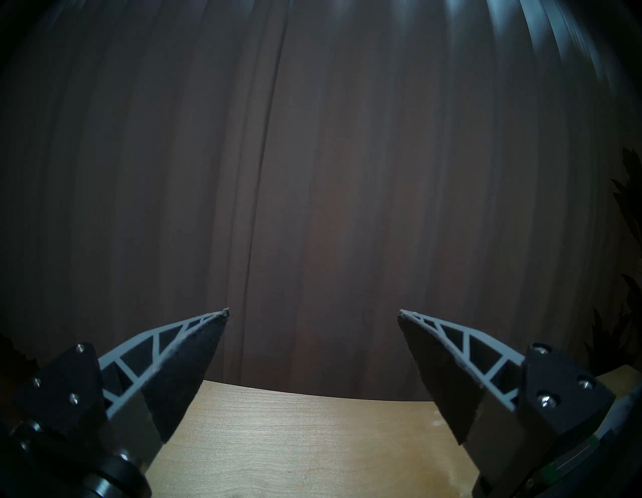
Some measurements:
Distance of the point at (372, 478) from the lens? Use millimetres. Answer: Approx. 207 mm.
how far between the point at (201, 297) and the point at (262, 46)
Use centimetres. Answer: Approx. 87.0 cm.
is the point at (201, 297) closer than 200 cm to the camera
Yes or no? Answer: Yes.
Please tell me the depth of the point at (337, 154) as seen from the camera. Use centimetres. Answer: Approx. 76.9 cm.
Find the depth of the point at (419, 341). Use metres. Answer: Approx. 0.087 m.
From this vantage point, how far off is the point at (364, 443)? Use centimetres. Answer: Approx. 25.7 cm.
